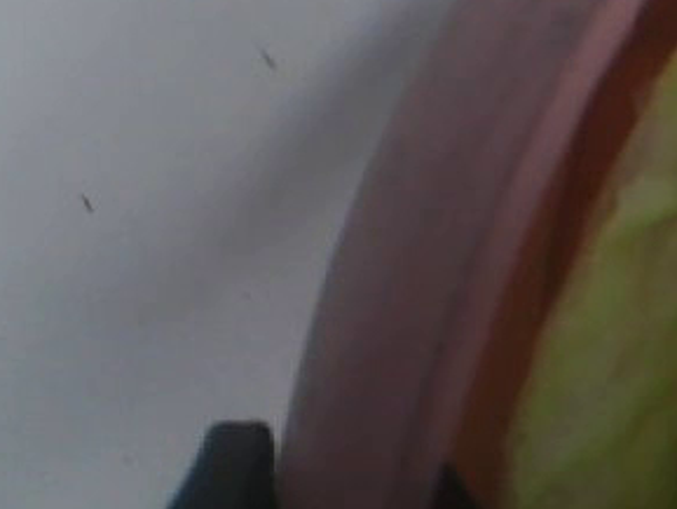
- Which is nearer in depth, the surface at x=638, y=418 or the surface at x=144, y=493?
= surface at x=638, y=418
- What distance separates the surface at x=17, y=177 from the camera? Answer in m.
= 0.258
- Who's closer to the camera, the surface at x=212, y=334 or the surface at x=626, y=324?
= surface at x=626, y=324
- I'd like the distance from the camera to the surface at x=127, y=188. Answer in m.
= 0.268
